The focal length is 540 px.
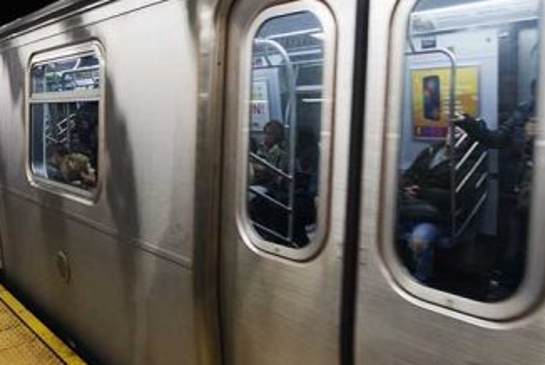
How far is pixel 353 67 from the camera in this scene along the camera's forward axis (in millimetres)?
1709

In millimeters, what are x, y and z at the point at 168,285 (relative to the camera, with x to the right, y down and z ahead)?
(-498, 478, 2495)

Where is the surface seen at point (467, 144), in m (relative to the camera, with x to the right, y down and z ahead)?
(0.52, -0.10, 1.52)

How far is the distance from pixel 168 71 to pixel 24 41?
217cm

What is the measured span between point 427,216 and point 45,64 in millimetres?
3026

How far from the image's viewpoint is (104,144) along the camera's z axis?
9.36 ft

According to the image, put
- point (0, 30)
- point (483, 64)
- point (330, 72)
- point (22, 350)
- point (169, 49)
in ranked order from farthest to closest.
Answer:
point (0, 30)
point (22, 350)
point (169, 49)
point (330, 72)
point (483, 64)

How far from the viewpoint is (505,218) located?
4.77 feet

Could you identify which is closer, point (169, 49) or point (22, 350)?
point (169, 49)

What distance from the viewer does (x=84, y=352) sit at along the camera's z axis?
3.63 metres

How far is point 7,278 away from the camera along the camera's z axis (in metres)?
4.87

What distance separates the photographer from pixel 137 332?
2831 millimetres

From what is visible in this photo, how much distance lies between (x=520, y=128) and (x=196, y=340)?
1.57 metres

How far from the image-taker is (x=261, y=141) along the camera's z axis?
6.76 feet

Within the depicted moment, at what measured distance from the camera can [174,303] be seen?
2.46 meters

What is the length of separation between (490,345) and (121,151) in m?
1.94

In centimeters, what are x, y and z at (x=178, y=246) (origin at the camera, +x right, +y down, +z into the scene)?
(-43, 29, 238)

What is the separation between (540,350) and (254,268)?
1029 millimetres

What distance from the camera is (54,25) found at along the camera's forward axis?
340cm

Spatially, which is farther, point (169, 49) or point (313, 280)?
point (169, 49)

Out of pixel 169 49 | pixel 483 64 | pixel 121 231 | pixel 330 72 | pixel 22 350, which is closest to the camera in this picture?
pixel 483 64

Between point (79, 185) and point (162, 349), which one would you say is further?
point (79, 185)

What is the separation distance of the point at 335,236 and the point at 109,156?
1534 mm
